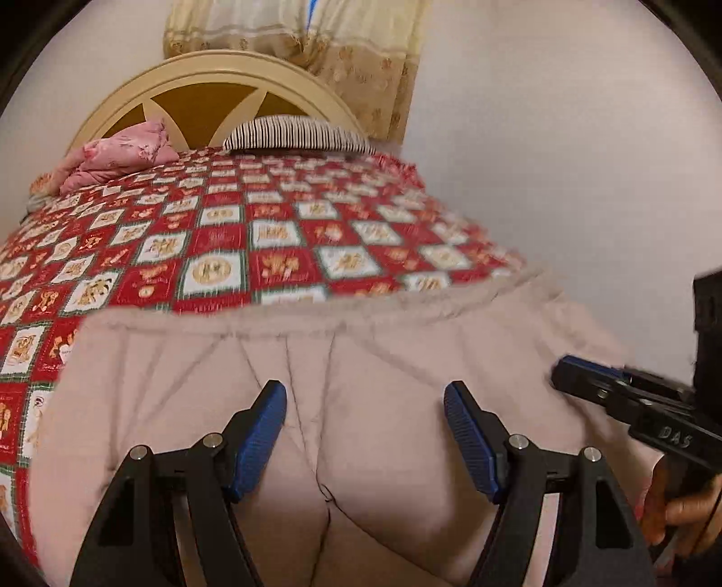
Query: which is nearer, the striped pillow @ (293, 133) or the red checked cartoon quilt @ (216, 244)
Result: red checked cartoon quilt
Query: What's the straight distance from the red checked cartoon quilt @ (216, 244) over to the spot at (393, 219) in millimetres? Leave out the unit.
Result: 353
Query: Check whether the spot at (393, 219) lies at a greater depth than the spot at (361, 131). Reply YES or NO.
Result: NO
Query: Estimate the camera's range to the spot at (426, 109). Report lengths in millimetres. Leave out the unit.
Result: 1395
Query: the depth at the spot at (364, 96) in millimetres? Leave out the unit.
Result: 1185
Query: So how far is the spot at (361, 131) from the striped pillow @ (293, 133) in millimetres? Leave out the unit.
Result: 551
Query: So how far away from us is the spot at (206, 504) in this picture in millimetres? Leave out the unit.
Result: 47
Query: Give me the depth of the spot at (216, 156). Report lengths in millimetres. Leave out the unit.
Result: 855
